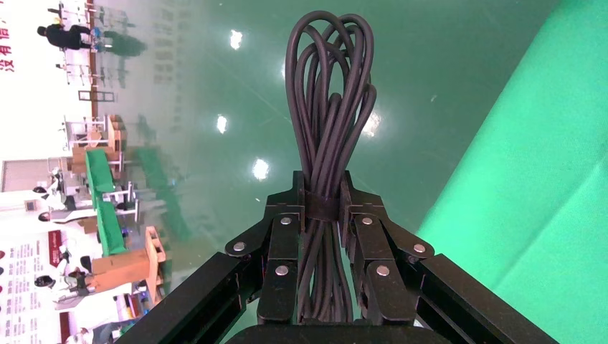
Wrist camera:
Query: Compared with point (x=173, y=321), is point (x=381, y=131) farther from the camera?
Result: yes
Query: Give the depth of point (x=567, y=272) relative to the camera. No need to be exact.
Result: 340 mm
Query: Along the optical axis, what's the offset from point (x=171, y=323) to point (x=490, y=113)? No need to be exact.
Result: 293 mm
Query: Of point (x=398, y=209) and point (x=552, y=223), which has the smaller depth?
Result: point (x=552, y=223)
Query: How far is point (x=552, y=223) from point (x=398, y=209)? No need to be exact.
Result: 196 mm
Query: Calculate the distance from point (x=171, y=323) to point (x=490, y=113). No need to be exact.
Result: 404 mm
